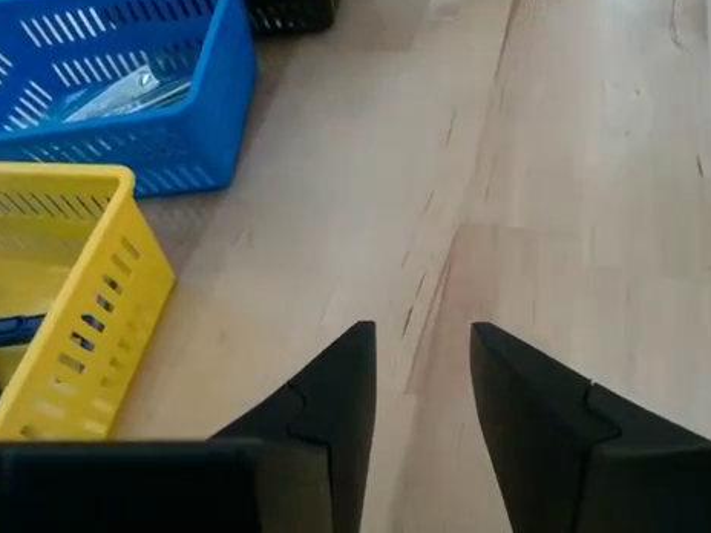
The three-part move needed to put the fingertips on the blue bin @ column 51, row 42 is 7.7 inches left, 3.1 inches up and 8.0 inches forward.
The axial distance from the jaws to the yellow bin @ column 42, row 224 is 3.8 inches.
The lateral correction needed for the yellow bin @ column 42, row 224 is to the left.
